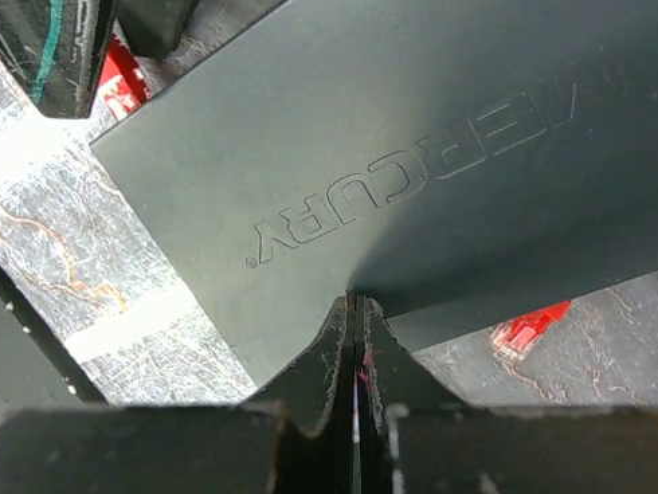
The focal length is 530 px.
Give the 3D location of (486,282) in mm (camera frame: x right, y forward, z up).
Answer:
(42, 138, -9)

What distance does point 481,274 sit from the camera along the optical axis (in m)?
0.14

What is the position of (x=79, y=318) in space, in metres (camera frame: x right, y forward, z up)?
(-0.102, 0.223, -0.029)

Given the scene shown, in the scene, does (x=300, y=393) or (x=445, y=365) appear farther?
(x=445, y=365)

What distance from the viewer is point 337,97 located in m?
0.13

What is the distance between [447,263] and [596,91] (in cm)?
5.5

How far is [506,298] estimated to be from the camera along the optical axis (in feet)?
0.45

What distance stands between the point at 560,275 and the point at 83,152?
0.16m

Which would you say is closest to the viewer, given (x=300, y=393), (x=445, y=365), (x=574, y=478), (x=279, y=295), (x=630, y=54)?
(x=574, y=478)

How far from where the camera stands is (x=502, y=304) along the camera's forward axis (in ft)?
0.46

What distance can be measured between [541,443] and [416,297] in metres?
0.12

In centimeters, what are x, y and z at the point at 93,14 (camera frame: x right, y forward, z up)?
(-4.9, 11.1, 4.8)

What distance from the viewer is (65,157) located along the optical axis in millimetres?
194

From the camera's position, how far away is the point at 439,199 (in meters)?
0.13

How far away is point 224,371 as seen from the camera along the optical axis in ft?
0.70

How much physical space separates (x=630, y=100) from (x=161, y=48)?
135 millimetres

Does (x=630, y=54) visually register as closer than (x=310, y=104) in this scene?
Yes

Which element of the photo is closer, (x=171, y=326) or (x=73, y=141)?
(x=73, y=141)

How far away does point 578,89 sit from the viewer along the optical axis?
112 millimetres

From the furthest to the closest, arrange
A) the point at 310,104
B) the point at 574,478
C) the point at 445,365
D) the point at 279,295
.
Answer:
the point at 445,365
the point at 279,295
the point at 310,104
the point at 574,478

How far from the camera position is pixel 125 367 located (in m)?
0.23

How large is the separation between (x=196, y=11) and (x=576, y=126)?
11.6 cm

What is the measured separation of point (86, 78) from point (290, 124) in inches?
1.91
